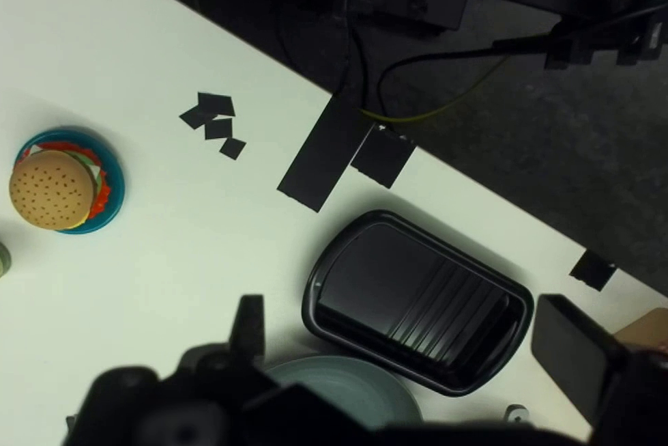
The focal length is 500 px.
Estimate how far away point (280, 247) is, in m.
0.528
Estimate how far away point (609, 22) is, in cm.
39.3
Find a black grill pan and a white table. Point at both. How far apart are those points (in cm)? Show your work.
Black grill pan: pixel (387, 287), depth ≈ 54.6 cm
White table: pixel (168, 273), depth ≈ 52.4 cm
Difference across the image ≈ 23.3 cm
Depth difference = 54.6 - 52.4 = 2.2 cm
Distance = √(difference across the image² + depth difference²) = √(23.3² + 2.2²) = 23.4 cm
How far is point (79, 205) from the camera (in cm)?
43.0
